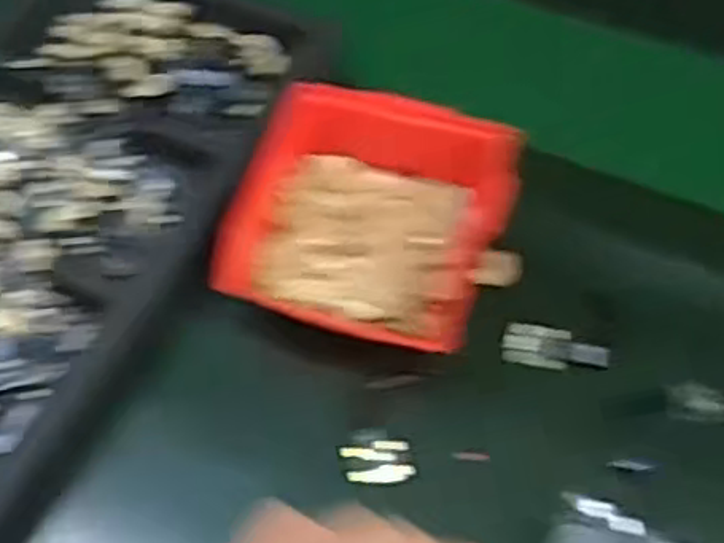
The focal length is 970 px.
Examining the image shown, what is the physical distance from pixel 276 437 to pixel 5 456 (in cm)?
15.3

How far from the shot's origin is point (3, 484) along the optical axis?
46.0 cm

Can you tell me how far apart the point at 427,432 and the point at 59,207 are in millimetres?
249

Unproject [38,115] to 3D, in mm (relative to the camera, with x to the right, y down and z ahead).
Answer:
(-205, -100, 592)

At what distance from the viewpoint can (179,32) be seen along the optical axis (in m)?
0.646

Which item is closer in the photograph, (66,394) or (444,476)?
(66,394)

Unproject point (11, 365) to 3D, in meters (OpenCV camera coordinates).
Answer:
(-0.188, 0.051, 0.497)

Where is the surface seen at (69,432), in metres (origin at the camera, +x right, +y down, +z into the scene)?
(-0.154, 0.085, 0.490)

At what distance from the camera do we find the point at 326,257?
1.825 feet

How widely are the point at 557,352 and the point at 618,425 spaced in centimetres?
4.7

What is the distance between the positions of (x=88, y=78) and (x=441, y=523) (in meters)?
0.347

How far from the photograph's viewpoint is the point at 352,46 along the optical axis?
1.181 meters

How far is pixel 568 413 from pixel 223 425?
183 millimetres

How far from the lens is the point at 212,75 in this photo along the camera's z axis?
2.042ft

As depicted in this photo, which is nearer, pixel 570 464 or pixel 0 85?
pixel 570 464

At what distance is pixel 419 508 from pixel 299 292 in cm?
13.5

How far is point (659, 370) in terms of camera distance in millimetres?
537

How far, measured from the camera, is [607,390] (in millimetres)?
530

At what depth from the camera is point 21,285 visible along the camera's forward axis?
1.721 ft

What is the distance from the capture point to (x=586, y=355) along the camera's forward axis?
535 millimetres
